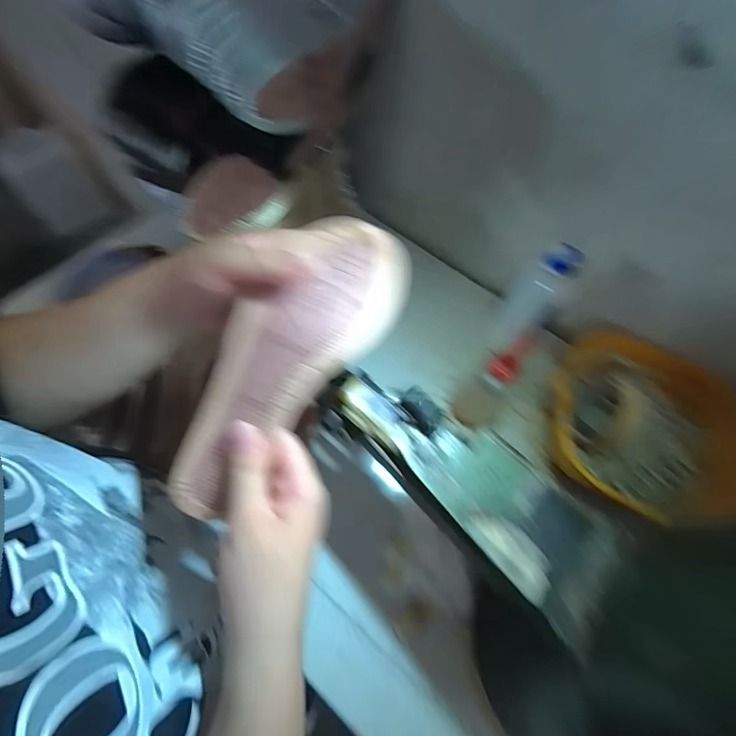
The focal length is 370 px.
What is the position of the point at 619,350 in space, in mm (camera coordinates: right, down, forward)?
(316, -23, 460)

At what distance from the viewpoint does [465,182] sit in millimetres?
539

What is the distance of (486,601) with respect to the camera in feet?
1.216

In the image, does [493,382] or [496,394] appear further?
[496,394]

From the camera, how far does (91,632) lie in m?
0.175

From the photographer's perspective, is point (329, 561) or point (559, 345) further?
point (559, 345)

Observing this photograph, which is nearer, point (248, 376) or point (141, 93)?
point (248, 376)

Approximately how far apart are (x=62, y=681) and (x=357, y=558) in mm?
285

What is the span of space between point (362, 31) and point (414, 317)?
0.316 meters

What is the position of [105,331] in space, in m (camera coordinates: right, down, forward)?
(-0.199, -0.028, 0.278)

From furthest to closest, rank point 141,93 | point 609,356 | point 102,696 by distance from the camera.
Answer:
point 609,356
point 141,93
point 102,696

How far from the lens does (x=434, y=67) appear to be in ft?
1.257

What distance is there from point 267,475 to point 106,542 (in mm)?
100

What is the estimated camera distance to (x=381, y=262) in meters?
0.244

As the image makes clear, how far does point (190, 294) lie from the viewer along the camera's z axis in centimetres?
23.4

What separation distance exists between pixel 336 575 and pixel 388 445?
208 millimetres

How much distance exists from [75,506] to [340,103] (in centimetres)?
40.1

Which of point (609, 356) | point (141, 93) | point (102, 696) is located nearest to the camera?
point (102, 696)

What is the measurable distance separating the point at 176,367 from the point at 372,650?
383 mm

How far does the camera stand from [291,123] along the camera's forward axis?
0.324 metres

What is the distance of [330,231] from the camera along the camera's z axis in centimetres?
24.5

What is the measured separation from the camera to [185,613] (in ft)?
0.826

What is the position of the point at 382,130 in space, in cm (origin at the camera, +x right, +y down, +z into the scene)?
(1.8, -30.2, 46.5)
